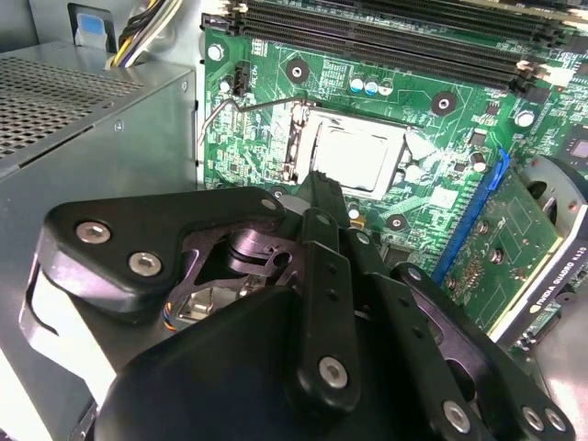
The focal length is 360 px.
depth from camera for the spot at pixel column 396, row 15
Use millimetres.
Somewhere near 160 millimeters.
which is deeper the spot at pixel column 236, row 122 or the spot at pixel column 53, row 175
the spot at pixel column 236, row 122
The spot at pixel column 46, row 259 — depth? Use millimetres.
69 millimeters from the camera.
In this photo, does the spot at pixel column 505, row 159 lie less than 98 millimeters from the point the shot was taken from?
no
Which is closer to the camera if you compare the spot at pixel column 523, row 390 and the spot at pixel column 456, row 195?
The spot at pixel column 523, row 390 is closer.
